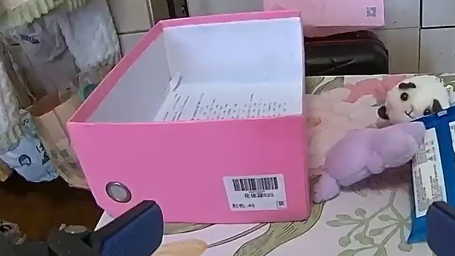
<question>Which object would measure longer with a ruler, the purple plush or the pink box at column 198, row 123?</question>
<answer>pink box</answer>
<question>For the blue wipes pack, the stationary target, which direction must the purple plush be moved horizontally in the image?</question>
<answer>right</answer>
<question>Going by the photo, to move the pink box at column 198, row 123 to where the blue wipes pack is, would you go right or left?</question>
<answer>right</answer>
